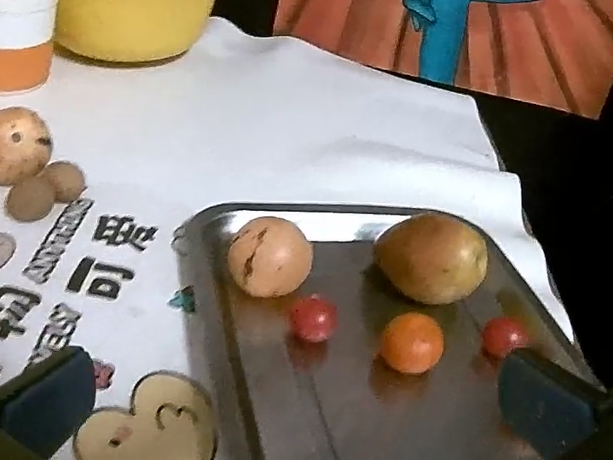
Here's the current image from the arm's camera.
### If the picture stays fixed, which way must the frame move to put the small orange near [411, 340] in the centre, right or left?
right

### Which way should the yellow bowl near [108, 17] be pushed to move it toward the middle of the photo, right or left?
right

